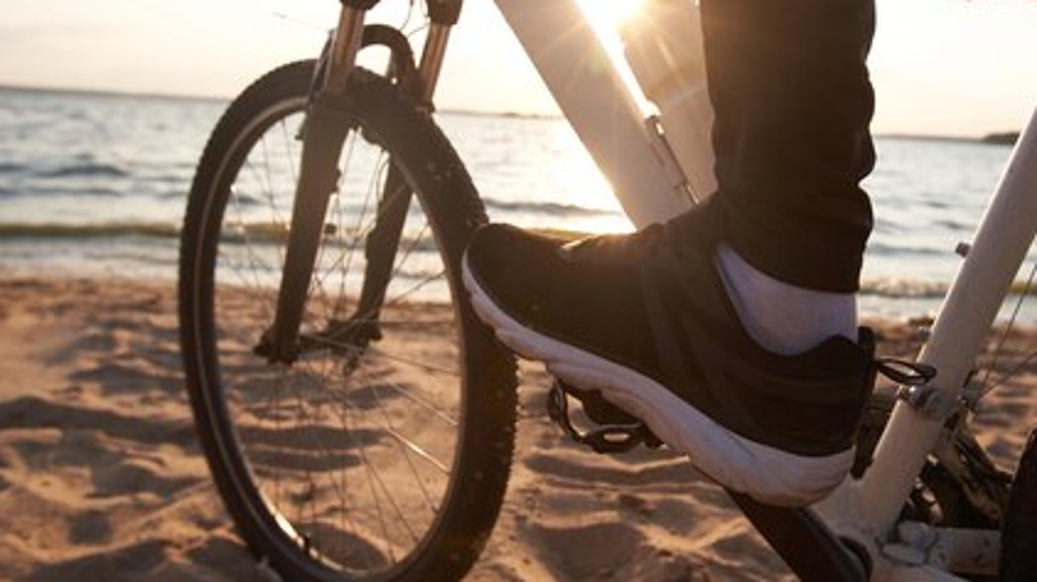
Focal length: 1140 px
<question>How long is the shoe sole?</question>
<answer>The estimated length of the shoe sole is 27.7 centimetres.</answer>
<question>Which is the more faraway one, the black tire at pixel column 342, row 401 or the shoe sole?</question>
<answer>Comparing how far the black tire at pixel column 342, row 401 and the shoe sole are from the camera, the farther is the black tire.</answer>
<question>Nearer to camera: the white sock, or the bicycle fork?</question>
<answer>Of the white sock and the bicycle fork, the camera is closer to the white sock.</answer>
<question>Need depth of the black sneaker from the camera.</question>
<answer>The black sneaker appears at a camera distance of 76.6 centimetres.</answer>
